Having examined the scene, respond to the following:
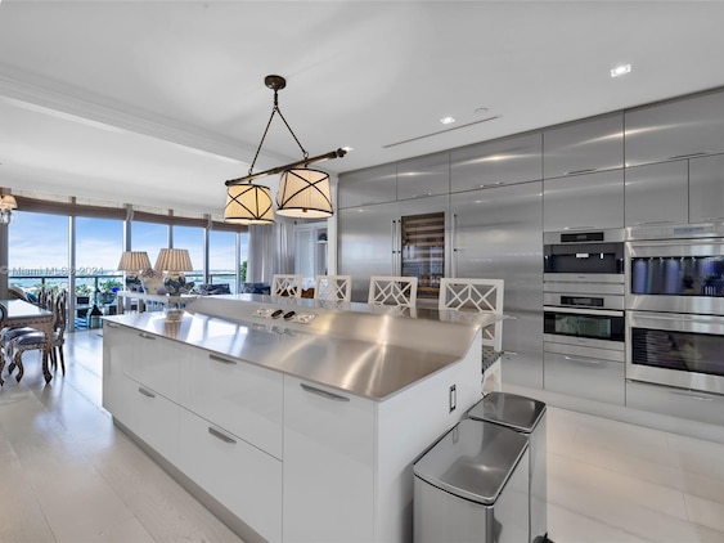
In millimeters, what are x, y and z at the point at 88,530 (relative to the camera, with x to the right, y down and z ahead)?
(-1277, 1208, 1589)

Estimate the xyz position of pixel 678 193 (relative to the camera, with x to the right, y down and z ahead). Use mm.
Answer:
(2423, -595, 2783)

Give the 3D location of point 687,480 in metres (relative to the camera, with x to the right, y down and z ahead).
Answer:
(1.93, 1.24, 2.16)

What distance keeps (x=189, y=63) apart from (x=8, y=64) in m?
1.24

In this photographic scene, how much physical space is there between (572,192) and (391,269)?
6.81ft

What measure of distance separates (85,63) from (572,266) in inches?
162

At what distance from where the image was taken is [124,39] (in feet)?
6.73

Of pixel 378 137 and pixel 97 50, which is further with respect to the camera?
pixel 378 137

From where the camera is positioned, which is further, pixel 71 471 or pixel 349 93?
pixel 349 93

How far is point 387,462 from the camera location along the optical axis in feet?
3.64

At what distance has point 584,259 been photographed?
126 inches

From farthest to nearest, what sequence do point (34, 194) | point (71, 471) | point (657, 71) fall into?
point (34, 194), point (657, 71), point (71, 471)

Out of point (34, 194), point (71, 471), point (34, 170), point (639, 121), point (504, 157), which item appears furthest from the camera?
point (34, 194)

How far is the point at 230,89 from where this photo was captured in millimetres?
2623

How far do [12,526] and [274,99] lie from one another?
284cm

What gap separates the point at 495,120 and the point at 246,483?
10.9ft

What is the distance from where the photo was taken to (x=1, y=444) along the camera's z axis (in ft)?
7.55

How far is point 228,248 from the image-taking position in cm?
853

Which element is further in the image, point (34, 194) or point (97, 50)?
point (34, 194)

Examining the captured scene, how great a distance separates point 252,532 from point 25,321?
3483mm

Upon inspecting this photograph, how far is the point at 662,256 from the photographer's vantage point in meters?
2.84

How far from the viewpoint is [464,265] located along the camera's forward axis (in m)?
3.86

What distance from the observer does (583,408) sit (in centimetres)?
317
